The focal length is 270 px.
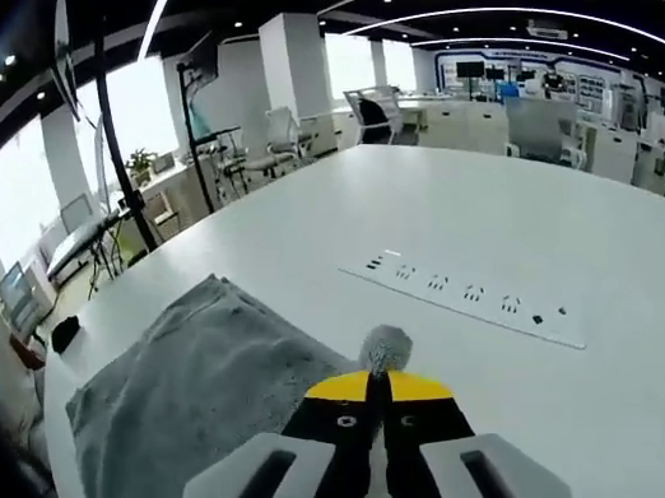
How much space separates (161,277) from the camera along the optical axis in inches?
16.98

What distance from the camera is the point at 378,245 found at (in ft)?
1.206

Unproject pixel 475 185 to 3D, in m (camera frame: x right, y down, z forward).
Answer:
(0.288, -0.132, 0.483)

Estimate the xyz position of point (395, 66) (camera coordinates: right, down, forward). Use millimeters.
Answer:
(1395, -4553, 5468)

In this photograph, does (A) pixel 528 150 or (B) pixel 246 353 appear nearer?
(B) pixel 246 353

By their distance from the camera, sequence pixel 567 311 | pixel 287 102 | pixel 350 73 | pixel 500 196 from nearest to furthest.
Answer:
pixel 567 311
pixel 500 196
pixel 287 102
pixel 350 73

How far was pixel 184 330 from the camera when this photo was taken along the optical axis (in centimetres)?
29.0

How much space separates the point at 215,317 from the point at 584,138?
2.629 m

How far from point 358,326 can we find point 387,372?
0.151 m

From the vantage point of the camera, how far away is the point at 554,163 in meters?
1.422

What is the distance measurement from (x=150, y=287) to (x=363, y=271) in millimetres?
386

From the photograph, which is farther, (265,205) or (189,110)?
(189,110)

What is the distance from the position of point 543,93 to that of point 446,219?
290.6cm

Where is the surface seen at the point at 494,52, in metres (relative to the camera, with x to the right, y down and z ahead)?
(3.739, -4.908, 4.388)

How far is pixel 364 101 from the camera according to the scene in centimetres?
217.5

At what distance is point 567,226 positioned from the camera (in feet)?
0.996

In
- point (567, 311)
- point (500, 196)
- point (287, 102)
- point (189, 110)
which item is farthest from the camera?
point (287, 102)

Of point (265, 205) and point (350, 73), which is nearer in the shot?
point (265, 205)

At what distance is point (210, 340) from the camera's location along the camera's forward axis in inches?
10.61

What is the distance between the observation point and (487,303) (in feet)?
0.778

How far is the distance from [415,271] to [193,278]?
0.343 m

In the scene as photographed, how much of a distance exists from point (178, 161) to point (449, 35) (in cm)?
680.2

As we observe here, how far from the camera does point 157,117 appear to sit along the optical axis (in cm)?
334.9
